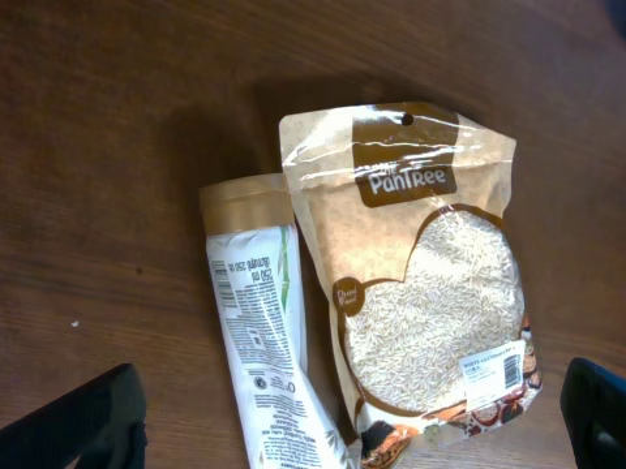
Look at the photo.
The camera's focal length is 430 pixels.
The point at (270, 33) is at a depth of 26.7 centimeters.
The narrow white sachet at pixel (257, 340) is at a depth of 22.2 centimeters.
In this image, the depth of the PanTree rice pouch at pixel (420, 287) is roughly 26.8 centimeters.
